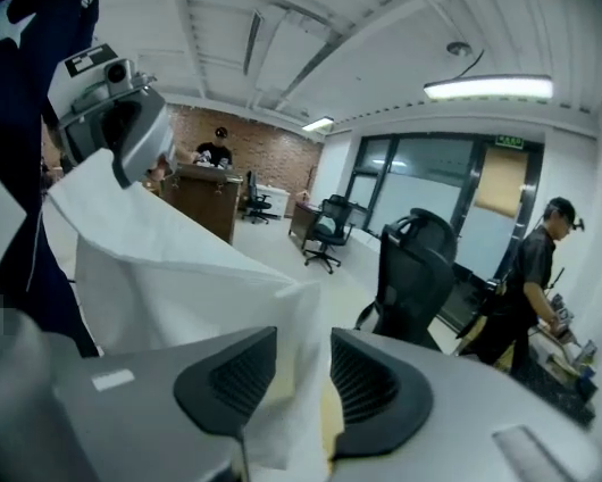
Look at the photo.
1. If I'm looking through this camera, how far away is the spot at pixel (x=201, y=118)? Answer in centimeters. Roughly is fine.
approx. 337 centimeters
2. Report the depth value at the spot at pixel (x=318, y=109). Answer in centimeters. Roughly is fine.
approx. 331 centimeters
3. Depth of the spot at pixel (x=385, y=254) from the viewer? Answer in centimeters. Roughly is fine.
approx. 82 centimeters
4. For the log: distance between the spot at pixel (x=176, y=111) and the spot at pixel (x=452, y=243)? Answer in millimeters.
approx. 5377 millimeters
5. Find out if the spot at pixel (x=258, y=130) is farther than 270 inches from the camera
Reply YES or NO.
NO
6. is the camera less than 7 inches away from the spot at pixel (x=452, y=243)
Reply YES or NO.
NO
